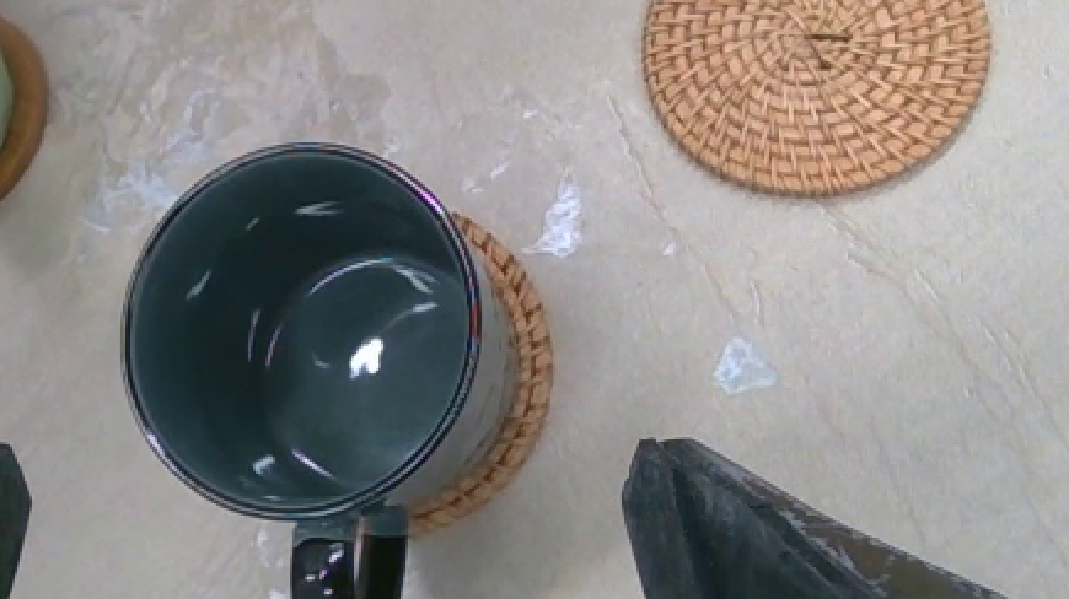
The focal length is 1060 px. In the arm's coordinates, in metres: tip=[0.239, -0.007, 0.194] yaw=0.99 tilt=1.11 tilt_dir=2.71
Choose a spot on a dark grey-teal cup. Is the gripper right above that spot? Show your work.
Dark grey-teal cup: pixel (313, 320)
Spot straight below the gripper: (529, 527)
Gap right in the image ≈ -0.065 m
Gap up in the image ≈ 0.064 m
Image right, in the arm's axes = (cos(yaw), sin(yaw)) = (cos(0.99), sin(0.99)) = (0.549, 0.836)
Image up, in the arm's axes = (-sin(yaw), cos(yaw)) = (-0.836, 0.549)
Move = gap right * image right + gap up * image up = -0.065 * (0.549, 0.836) + 0.064 * (-0.836, 0.549) = (-0.089, -0.019) m
New position = tip + move = (0.239, -0.007) + (-0.089, -0.019) = (0.150, -0.026) m
Distance to move = sqrt((-0.089)^2 + (-0.019)^2) = 0.091 m
Lined up (within 0.02 m)? 0.091 >= 0.02, so no
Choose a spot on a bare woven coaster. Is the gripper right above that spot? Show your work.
Bare woven coaster: pixel (814, 23)
Spot straight below the gripper: (529, 527)
Gap right in the image ≈ 0.094 m
Gap up in the image ≈ 0.149 m
Image right, in the arm's axes = (cos(yaw), sin(yaw)) = (cos(0.99), sin(0.99)) = (0.549, 0.836)
Image up, in the arm's axes = (-sin(yaw), cos(yaw)) = (-0.836, 0.549)
Move = gap right * image right + gap up * image up = 0.094 * (0.549, 0.836) + 0.149 * (-0.836, 0.549) = (-0.073, 0.160) m
New position = tip + move = (0.239, -0.007) + (-0.073, 0.160) = (0.166, 0.153) m
Distance to move = sqrt((-0.073)^2 + 0.160^2) = 0.176 m
Lined up (within 0.02 m)? 0.176 >= 0.02, so no
